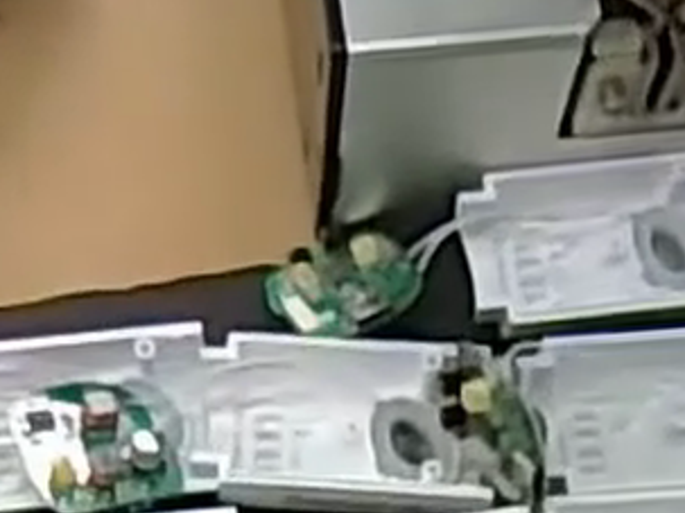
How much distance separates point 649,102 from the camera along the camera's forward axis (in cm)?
35.4

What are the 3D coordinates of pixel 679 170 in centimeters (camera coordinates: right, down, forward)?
(7.0, -1.8, 37.2)

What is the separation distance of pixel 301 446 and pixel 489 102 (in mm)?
81

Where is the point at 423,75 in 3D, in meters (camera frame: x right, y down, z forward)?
(0.017, -0.038, 0.373)

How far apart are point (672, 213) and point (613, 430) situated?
51mm

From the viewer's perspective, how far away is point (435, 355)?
1.161 feet

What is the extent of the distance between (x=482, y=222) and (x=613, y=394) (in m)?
0.045

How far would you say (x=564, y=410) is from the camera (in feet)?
1.192

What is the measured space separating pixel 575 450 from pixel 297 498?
0.197 feet

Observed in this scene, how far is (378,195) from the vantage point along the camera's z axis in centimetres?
37.8

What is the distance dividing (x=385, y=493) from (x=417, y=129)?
0.264 feet

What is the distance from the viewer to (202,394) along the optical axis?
0.360 m

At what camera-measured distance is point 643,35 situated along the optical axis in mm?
340

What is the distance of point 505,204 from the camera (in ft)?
1.216

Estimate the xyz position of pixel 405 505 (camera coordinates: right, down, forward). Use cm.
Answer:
(1.2, 4.9, 34.2)

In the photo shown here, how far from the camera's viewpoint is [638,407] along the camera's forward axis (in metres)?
0.362

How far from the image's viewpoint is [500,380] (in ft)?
1.127
